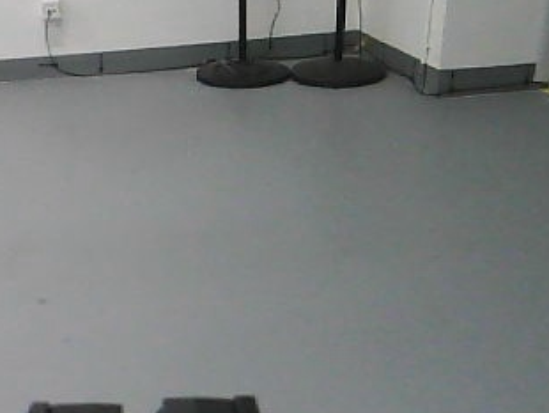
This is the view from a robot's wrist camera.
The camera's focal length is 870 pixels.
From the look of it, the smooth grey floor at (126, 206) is two hundred fifty-one centimetres from the camera.
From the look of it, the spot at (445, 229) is two hundred forty centimetres from the camera.
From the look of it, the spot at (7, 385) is one hundred sixty-seven centimetres from the camera.
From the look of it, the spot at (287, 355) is one hundred eighty-two centimetres from the camera.
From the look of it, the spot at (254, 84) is three hundred sixty-eight centimetres from the camera.
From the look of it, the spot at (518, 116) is three hundred twenty-six centimetres from the camera.
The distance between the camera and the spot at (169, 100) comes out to three hundred forty-nine centimetres.
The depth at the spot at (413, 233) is two hundred thirty-eight centimetres.
